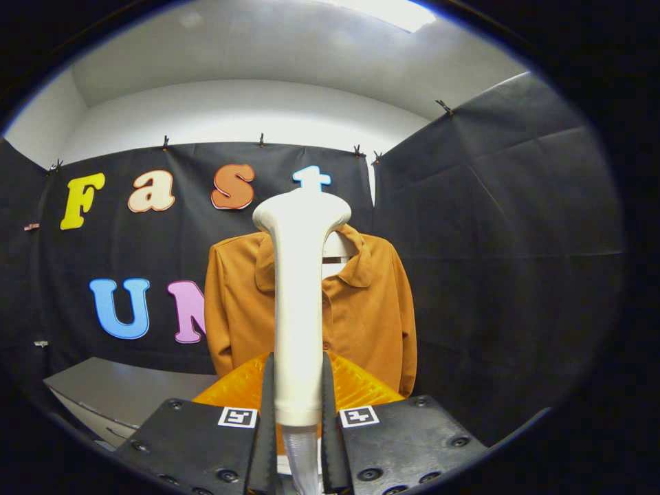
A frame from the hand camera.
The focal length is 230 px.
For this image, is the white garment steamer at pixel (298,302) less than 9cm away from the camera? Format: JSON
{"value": false}
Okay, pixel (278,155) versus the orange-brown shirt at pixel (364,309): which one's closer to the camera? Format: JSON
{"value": "orange-brown shirt at pixel (364,309)"}
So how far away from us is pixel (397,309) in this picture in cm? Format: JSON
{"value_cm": 44.1}
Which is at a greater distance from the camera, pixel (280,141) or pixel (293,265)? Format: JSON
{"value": "pixel (280,141)"}
